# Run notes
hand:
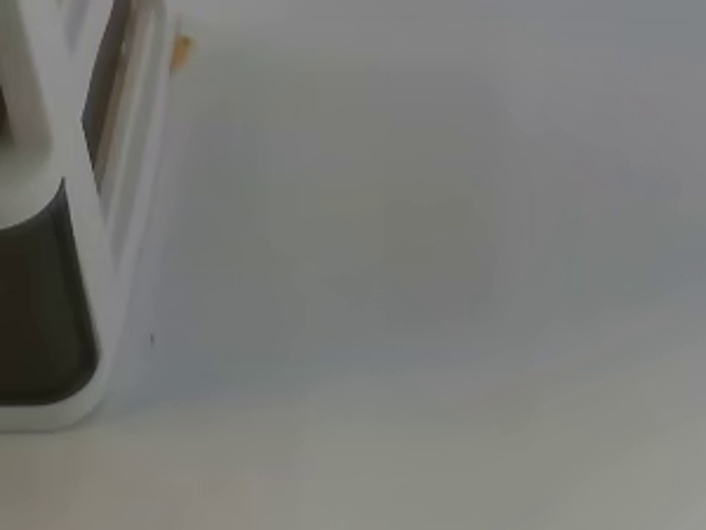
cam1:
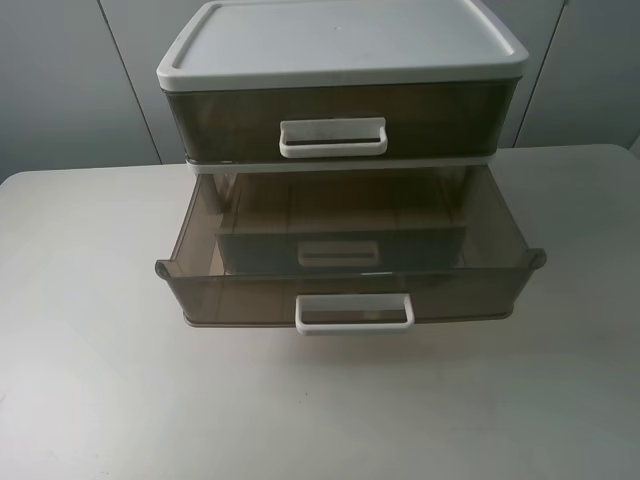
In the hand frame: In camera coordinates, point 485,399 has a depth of 47.5 cm.
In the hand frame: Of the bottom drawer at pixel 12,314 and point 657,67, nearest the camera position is the bottom drawer at pixel 12,314.
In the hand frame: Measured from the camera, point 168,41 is 60.1 cm away.
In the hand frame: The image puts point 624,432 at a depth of 46.7 cm.
